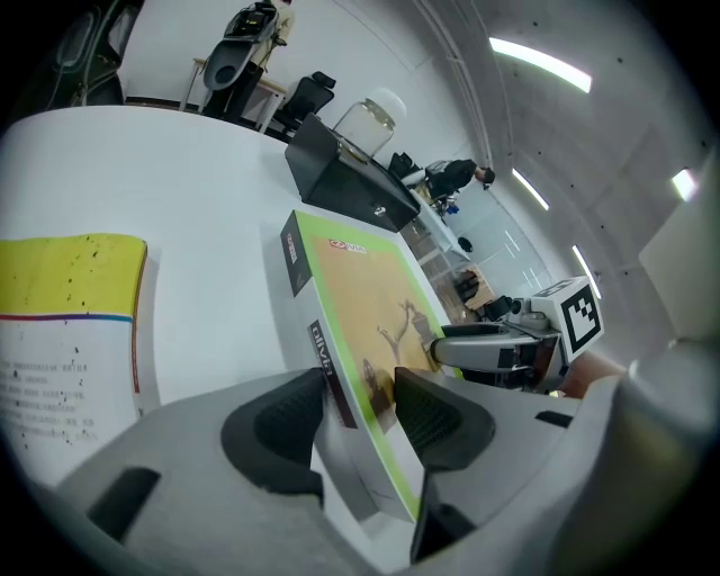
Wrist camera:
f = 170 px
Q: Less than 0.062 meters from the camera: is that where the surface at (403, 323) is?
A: no
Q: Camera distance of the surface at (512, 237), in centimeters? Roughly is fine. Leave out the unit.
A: 360
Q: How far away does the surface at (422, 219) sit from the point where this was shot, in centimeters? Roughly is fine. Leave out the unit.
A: 164
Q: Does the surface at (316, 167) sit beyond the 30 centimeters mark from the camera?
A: no
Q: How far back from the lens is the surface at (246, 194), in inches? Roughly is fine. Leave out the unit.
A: 6
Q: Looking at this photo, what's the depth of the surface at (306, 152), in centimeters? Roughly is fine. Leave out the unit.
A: 19
